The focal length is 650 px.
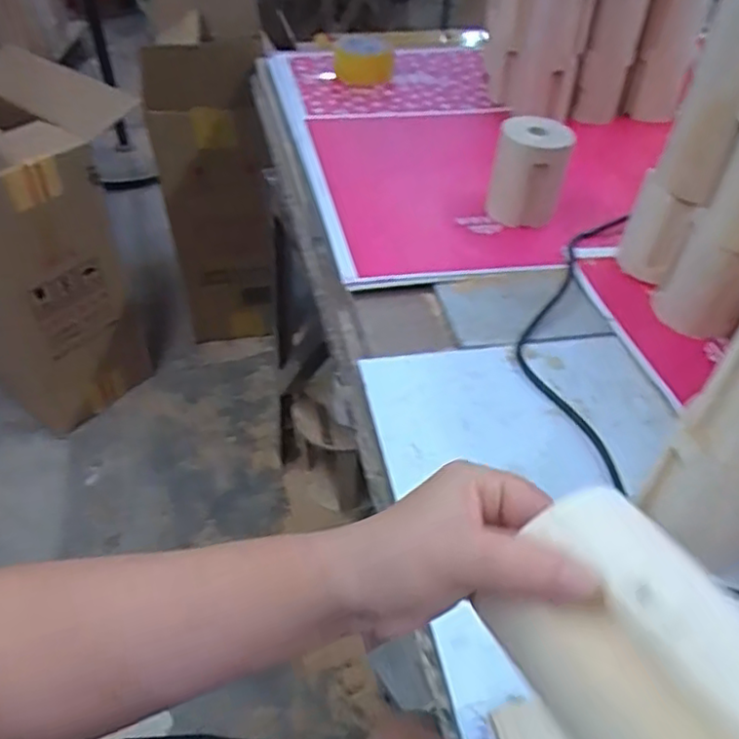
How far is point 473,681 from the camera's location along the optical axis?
1.285 feet

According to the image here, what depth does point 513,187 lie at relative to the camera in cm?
73.5

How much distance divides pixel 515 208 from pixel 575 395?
0.271m

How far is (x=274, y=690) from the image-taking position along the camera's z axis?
3.346 ft

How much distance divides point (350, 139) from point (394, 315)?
42.6 centimetres

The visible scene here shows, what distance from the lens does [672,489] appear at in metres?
0.418

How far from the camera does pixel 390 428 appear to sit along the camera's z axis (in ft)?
1.730

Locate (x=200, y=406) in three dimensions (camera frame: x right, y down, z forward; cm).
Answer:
(-37.3, 8.1, 144.3)

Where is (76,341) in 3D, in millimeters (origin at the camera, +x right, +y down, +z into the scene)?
(-587, -56, 1313)

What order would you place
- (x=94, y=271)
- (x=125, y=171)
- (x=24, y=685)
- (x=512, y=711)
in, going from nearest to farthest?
(x=24, y=685) → (x=512, y=711) → (x=94, y=271) → (x=125, y=171)

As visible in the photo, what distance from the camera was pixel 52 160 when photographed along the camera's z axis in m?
1.119

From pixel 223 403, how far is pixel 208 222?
40.9 cm

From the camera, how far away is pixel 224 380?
5.121 ft

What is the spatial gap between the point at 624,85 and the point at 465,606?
0.877m

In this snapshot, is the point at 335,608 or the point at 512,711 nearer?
the point at 335,608

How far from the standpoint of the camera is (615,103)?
1.003 meters

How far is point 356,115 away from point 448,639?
841 mm

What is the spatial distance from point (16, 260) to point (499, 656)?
113.7 centimetres

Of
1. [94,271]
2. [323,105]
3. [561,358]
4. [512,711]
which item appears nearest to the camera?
[512,711]

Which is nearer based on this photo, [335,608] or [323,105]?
[335,608]

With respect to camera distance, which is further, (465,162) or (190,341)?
(190,341)

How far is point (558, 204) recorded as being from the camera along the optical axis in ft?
2.548

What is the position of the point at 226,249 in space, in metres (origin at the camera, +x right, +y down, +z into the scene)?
(-0.327, -0.275, 1.497)
